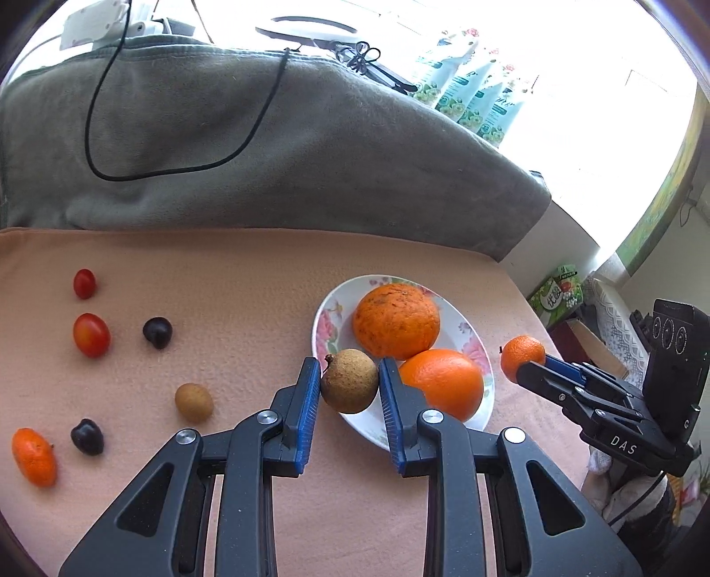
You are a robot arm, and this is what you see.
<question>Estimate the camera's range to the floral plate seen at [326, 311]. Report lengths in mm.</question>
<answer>About 221 mm from the camera.</answer>
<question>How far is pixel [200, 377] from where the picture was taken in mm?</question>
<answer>Estimated at 170 mm.</answer>
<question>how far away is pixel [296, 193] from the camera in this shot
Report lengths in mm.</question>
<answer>Pixel [296, 193] sits about 249 mm away.</answer>
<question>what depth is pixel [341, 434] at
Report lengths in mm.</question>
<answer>Depth: 182 mm.</answer>
